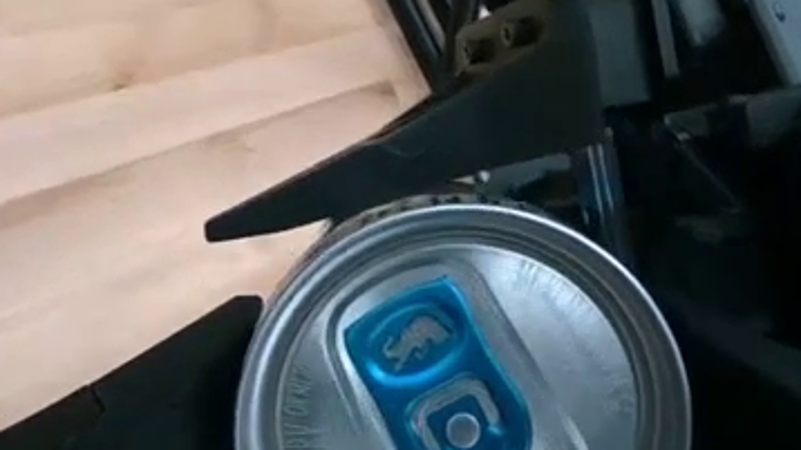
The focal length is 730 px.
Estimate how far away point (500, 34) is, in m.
0.152
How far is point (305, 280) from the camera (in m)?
0.083
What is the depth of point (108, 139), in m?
0.444
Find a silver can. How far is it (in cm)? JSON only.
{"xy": [462, 406], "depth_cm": 8.2}
